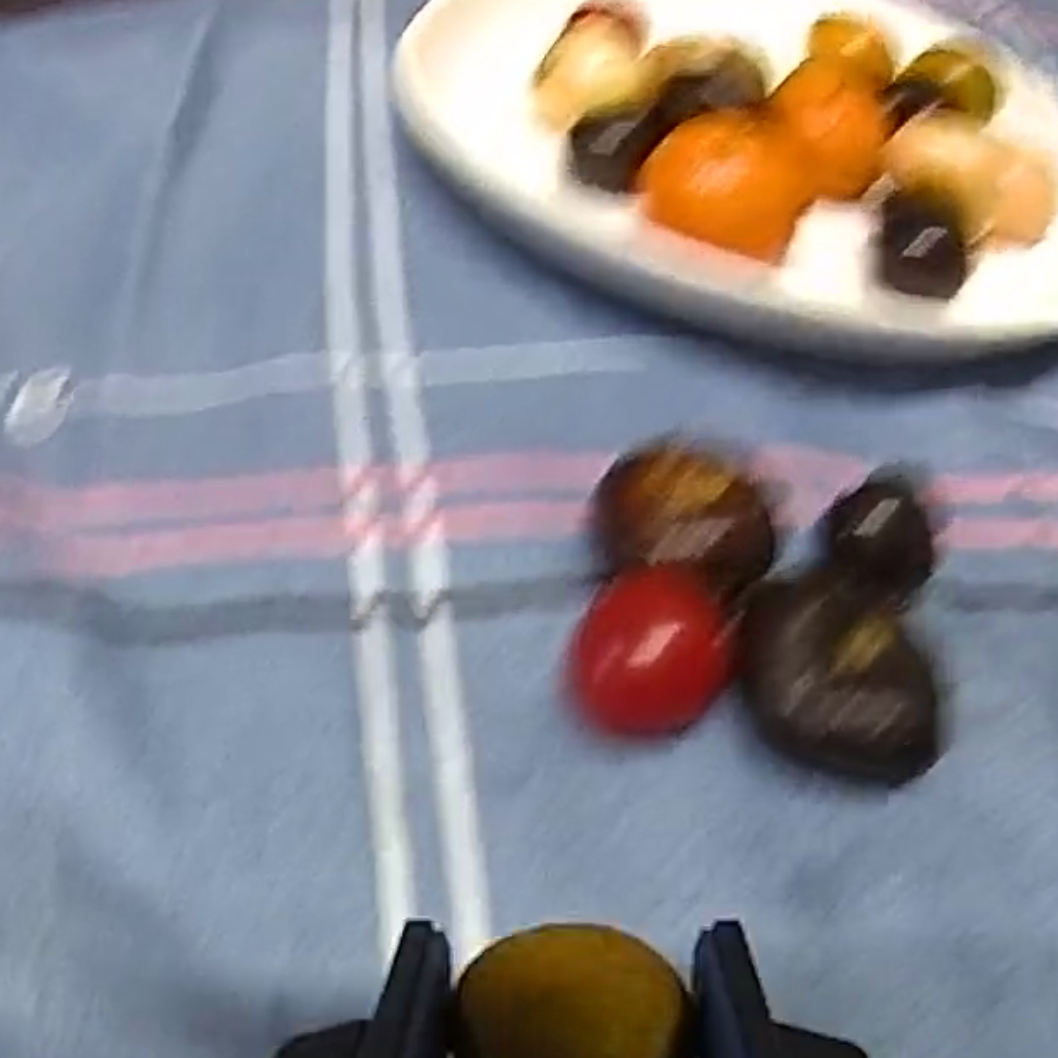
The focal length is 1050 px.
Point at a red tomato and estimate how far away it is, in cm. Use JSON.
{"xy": [647, 665], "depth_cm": 19.6}
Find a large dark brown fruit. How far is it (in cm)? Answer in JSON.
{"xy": [838, 680], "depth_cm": 20.1}
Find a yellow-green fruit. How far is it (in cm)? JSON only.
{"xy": [570, 1028], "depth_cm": 10.8}
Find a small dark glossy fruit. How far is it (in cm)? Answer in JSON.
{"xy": [875, 533], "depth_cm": 22.4}
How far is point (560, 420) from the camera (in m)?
0.254
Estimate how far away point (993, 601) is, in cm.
24.0
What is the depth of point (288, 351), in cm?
25.6
